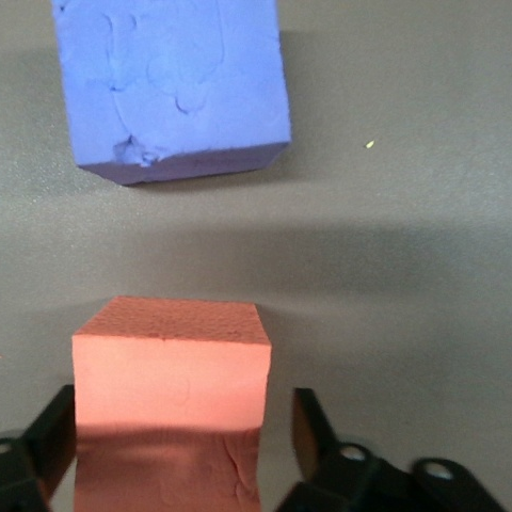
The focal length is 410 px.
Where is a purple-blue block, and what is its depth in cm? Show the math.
Pixel: (176, 93)
Edges: (65, 95), (282, 69)
Span in the image = √((282 − 65)² + (95 − 69)²) = 219 px
Actual span ≈ 6.0 cm
Distance from the camera = focal length × actual span ÷ span in the image = 410 × 6.0 ÷ 219 = 11.2 cm
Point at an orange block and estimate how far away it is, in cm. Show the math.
Pixel: (172, 372)
Edges: (76, 404), (264, 404)
Span in the image = 264 − 76 = 188 px
Actual span ≈ 5.6 cm
Distance from the camera = focal length × actual span ÷ span in the image = 410 × 5.6 ÷ 188 = 12.2 cm
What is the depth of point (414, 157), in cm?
17.3
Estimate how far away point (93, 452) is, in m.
0.124
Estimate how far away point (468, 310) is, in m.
0.179
